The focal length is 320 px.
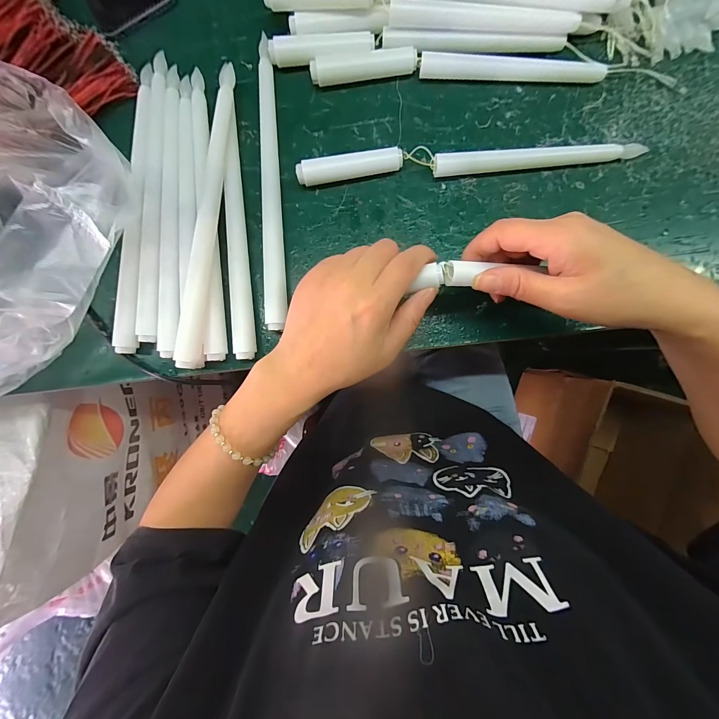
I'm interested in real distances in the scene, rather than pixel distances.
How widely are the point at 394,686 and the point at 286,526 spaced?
0.581 ft

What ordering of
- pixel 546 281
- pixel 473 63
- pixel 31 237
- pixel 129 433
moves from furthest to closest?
1. pixel 129 433
2. pixel 473 63
3. pixel 31 237
4. pixel 546 281

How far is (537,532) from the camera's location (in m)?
0.24

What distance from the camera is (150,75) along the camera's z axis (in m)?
0.28

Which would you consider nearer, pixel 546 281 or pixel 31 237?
pixel 546 281

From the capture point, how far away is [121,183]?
22.9 cm

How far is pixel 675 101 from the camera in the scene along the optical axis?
26.5cm

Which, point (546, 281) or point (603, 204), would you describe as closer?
point (546, 281)

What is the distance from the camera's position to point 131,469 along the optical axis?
54.9cm

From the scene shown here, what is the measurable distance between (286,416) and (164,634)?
0.14 m

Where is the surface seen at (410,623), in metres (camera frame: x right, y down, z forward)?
(0.028, 0.144, 0.177)

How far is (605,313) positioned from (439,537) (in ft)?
0.63

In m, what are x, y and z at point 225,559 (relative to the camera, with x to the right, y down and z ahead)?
(-0.106, 0.159, 0.256)

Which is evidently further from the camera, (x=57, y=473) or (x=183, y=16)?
(x=57, y=473)

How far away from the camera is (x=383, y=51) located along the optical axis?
0.27m

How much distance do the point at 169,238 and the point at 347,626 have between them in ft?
1.03

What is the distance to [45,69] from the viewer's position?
263 millimetres

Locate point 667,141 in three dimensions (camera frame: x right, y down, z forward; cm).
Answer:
(25.5, -18.0, 26.7)

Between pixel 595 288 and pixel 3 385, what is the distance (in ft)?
1.53

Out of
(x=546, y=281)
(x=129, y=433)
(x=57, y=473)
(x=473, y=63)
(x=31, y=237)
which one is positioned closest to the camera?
(x=546, y=281)

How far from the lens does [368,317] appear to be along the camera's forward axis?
200 mm

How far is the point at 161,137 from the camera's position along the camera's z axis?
276 millimetres

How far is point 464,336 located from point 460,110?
0.19 metres
